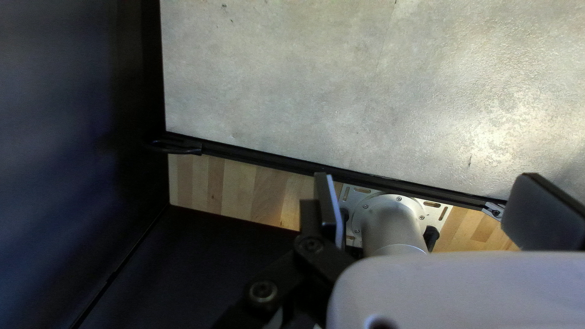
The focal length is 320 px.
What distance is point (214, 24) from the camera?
0.438 metres

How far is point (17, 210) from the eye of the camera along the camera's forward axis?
455 millimetres

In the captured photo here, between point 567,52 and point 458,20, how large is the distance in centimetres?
14.4

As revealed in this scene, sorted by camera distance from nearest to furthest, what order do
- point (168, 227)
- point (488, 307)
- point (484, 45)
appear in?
point (488, 307) → point (484, 45) → point (168, 227)

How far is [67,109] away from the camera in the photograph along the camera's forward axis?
48.8cm

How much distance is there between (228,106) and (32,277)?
0.427 meters

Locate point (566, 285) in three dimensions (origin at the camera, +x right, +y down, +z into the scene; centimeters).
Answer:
(6.2, 2.6, 7.2)

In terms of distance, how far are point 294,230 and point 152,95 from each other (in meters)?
0.435

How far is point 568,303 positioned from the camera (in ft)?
0.223

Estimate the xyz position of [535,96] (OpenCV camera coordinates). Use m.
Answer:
(0.329, -0.101, 0.431)

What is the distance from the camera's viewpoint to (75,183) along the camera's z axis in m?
0.555

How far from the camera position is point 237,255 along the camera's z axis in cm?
87.7

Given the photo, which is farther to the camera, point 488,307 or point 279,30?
point 279,30

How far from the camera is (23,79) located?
40.4cm

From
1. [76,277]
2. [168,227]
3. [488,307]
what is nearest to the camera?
[488,307]

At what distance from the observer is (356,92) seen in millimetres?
458

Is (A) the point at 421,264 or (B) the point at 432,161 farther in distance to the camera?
(B) the point at 432,161

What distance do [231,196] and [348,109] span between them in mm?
265

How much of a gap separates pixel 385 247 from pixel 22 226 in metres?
0.530

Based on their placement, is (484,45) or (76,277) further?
(76,277)

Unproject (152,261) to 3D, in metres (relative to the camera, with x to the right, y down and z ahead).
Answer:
(-0.364, 0.239, 0.845)

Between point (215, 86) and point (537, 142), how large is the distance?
1.561 feet

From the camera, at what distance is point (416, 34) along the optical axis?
1.353ft
